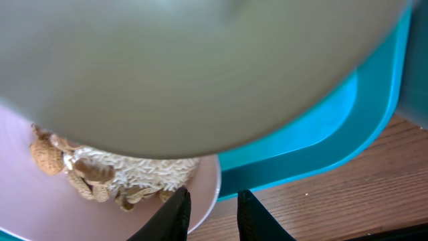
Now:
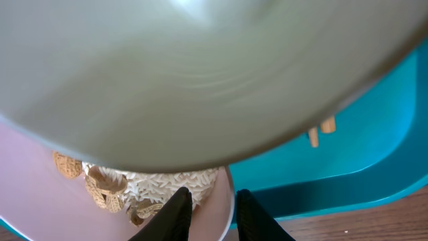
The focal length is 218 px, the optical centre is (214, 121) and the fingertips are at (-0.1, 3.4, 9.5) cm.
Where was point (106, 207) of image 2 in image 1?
[94, 198]
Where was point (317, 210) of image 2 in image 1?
[281, 180]
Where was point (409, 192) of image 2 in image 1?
[353, 156]
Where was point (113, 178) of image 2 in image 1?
[99, 169]
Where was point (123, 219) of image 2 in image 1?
[112, 207]
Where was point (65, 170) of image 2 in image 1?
[47, 166]
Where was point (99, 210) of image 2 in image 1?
[85, 202]
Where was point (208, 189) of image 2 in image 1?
[192, 170]
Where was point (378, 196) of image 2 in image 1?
[328, 163]
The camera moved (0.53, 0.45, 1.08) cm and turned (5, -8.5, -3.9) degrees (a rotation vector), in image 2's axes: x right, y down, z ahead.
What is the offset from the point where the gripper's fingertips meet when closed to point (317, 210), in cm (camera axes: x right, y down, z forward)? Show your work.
Same point in image 1: (281, 180)
Lens distortion: small
Corrected for the turn = (281, 180) rotated by (-5, 8.5, 3.9) degrees = (316, 211)
Disparity in x = 316 − 317 = -1 px, too small to triangulate
Depth by eye ≈ 12.7 cm
Right of the camera = (x − centre x) × depth ÷ focal length = (317 − 214) × 12.7 ÷ 218 = 6.0 cm
Down from the camera = (y − centre y) × depth ÷ focal length = (210 − 121) × 12.7 ÷ 218 = 5.2 cm
From the fingertips = (right, down, depth) − fingertips = (6.0, 5.2, 12.7) − (-0.1, 3.4, 9.5) = (6.1, 1.8, 3.2) cm
Between the fingers? no
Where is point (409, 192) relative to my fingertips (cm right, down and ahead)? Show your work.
Same point in image 1: (353, 156)
Lens distortion: small
Corrected for the turn = (353, 156) rotated by (-5, 8.5, 3.9) degrees = (404, 193)
Disparity in x = 404 − 409 = -5 px, too small to triangulate
Depth by eye ≈ 11.4 cm
Right of the camera = (x − centre x) × depth ÷ focal length = (409 − 214) × 11.4 ÷ 218 = 10.2 cm
Down from the camera = (y − centre y) × depth ÷ focal length = (192 − 121) × 11.4 ÷ 218 = 3.7 cm
From the fingertips = (right, down, depth) − fingertips = (10.2, 3.7, 11.4) − (-0.1, 3.4, 9.5) = (10.3, 0.3, 1.9) cm
Between the fingers? no
